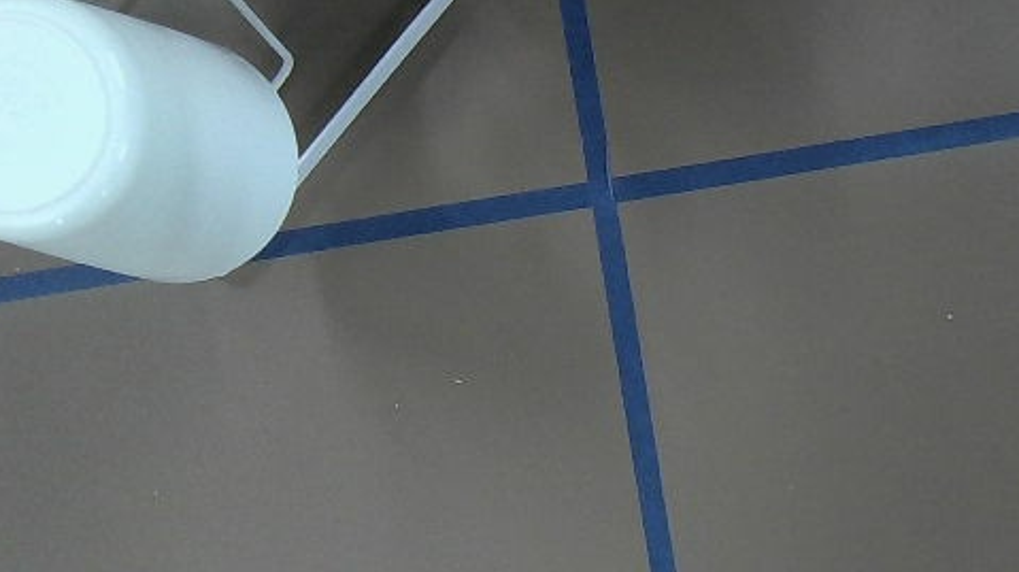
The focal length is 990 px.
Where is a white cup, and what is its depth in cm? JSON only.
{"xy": [115, 143], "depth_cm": 22.2}
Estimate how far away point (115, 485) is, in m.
0.383
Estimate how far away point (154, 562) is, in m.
0.384
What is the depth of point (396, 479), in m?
0.383
